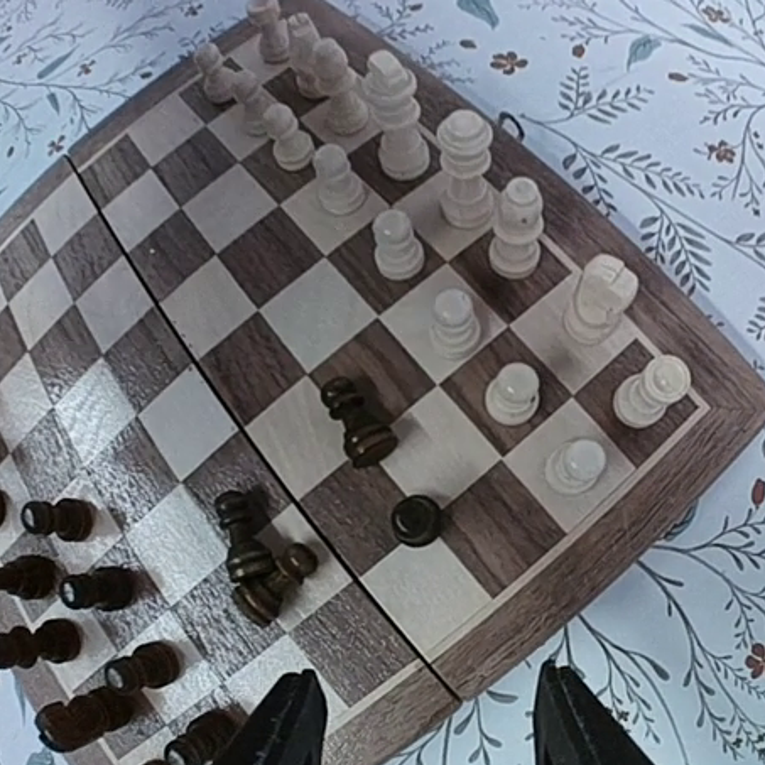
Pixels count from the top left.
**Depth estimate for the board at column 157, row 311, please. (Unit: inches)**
7.7 in

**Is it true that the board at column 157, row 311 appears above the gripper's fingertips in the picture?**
yes

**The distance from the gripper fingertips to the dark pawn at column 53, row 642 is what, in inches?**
5.9 in

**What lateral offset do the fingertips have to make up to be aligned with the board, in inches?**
left by 3.8 in

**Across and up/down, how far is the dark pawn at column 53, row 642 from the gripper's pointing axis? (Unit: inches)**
left by 5.1 in, then down by 2.3 in

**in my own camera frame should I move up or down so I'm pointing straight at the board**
up

